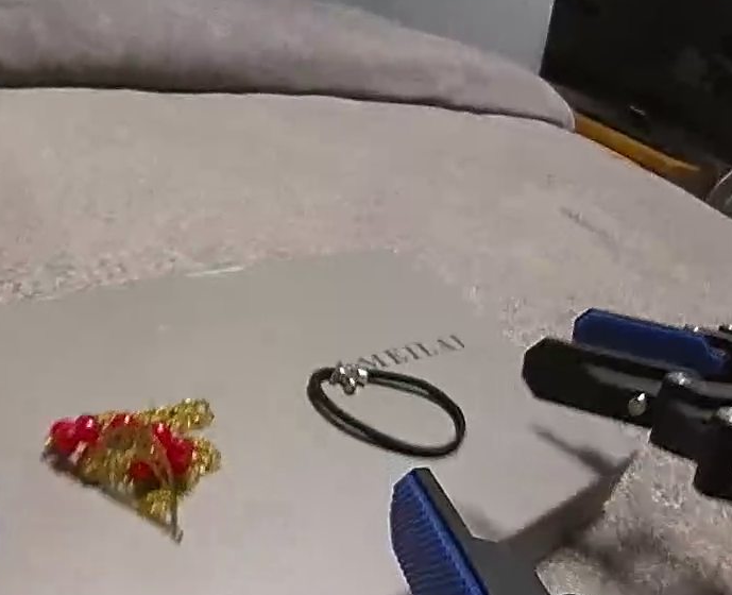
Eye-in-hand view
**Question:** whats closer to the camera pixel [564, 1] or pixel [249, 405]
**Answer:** Pixel [249, 405]

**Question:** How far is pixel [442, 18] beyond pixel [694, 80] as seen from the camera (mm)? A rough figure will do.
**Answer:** 824 mm

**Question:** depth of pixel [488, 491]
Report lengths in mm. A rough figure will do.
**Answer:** 219 mm

